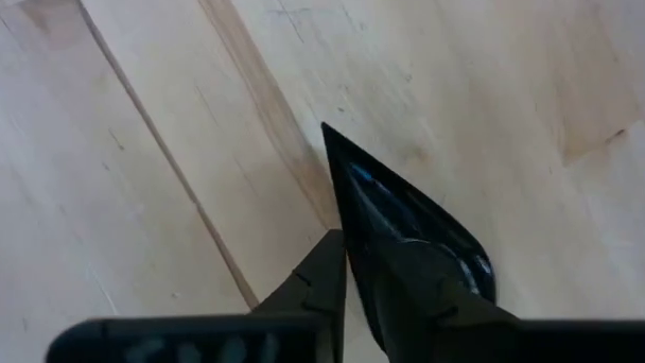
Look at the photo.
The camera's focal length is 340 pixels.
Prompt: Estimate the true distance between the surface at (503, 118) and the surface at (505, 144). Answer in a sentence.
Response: As the crow flies, the surface at (503, 118) to the surface at (505, 144) is 1.1 centimeters.

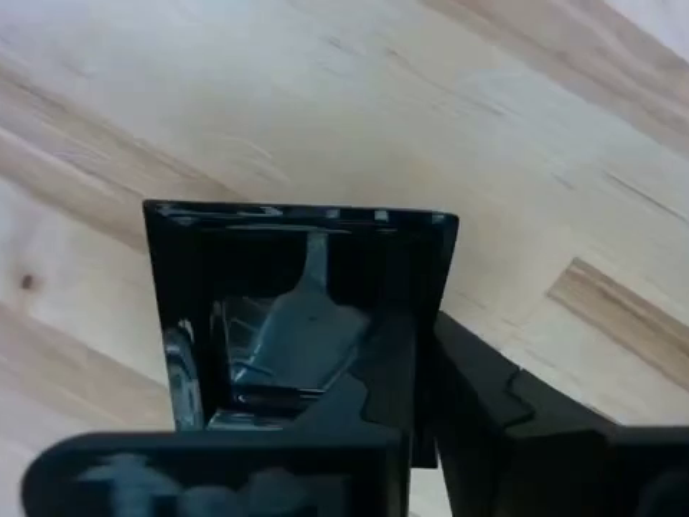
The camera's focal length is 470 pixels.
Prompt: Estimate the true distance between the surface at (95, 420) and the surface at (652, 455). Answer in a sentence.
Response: As the crow flies, the surface at (95, 420) to the surface at (652, 455) is 14.2 centimeters.

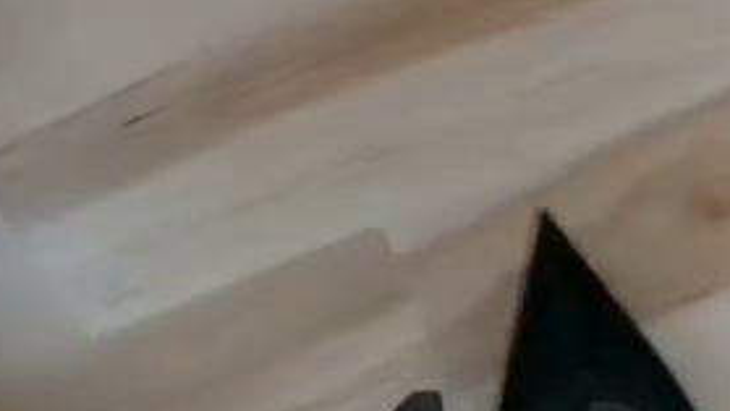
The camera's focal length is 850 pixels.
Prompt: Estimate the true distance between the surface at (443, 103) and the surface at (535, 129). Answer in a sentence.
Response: As the crow flies, the surface at (443, 103) to the surface at (535, 129) is 1.9 centimeters.

